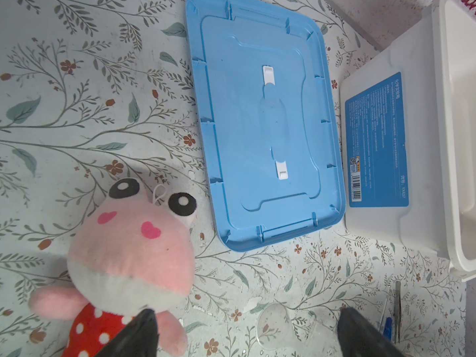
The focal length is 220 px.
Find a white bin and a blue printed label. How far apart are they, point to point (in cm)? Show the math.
White bin: pixel (463, 53), depth: about 37.8 cm
Blue printed label: pixel (375, 126), depth: about 35.3 cm
Difference across the image: about 20.5 cm
Depth difference = 37.8 - 35.3 = 2.5 cm
Straight-line distance = sqrt(difference across the image^2 + depth difference^2) = sqrt(20.5^2 + 2.5^2) = 20.7 cm
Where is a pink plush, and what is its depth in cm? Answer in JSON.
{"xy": [131, 256], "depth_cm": 17.7}
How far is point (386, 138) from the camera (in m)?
0.336
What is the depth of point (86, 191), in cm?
23.5
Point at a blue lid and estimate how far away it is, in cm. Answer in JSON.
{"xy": [257, 47], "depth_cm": 34.0}
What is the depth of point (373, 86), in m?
0.356
